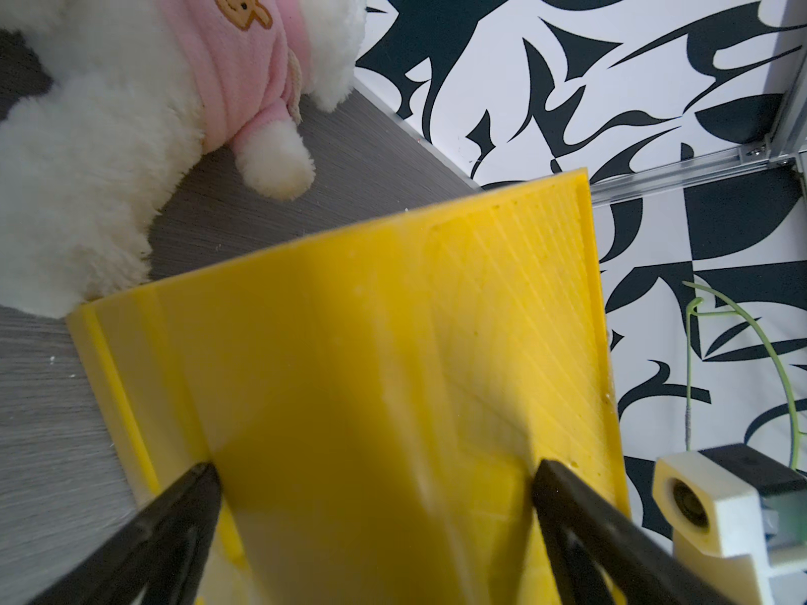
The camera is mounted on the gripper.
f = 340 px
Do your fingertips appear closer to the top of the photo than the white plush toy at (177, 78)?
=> no
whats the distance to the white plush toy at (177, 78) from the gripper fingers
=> 18 cm
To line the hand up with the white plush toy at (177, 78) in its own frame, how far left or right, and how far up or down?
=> 9 cm to the left, then 10 cm up
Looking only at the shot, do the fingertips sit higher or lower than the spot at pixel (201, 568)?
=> higher
